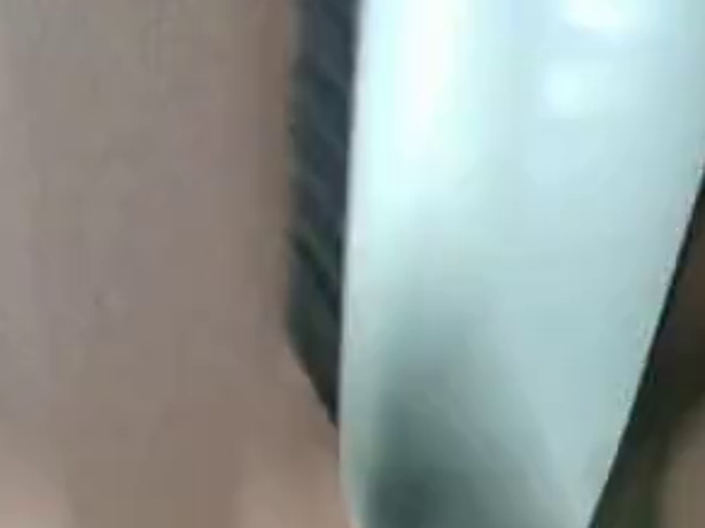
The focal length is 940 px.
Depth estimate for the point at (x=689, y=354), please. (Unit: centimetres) That's 18.0 centimetres.
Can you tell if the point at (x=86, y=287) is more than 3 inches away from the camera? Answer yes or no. yes
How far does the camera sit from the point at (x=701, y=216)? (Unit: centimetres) Approximately 16.2 centimetres.
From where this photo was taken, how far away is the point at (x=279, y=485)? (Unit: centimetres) It's 18.5 centimetres away.
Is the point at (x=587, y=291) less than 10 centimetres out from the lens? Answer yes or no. no
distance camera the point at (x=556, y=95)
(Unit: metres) Roughly 0.129 metres from the viewpoint.
